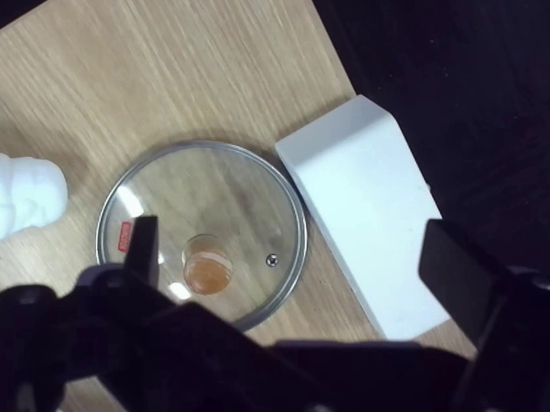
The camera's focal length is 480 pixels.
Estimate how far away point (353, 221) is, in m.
0.34
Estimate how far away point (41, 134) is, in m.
0.38
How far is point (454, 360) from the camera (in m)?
0.09
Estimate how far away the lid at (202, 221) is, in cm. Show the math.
True size ≈ 17.2 cm
Endpoints: (120, 180), (300, 270)
Size in the image = sqrt((300 - 120)^2 + (270 - 180)^2) = 201 px
Depth = focal length * true size / size in the image = 480 * 17.2 / 201 = 41.1 cm
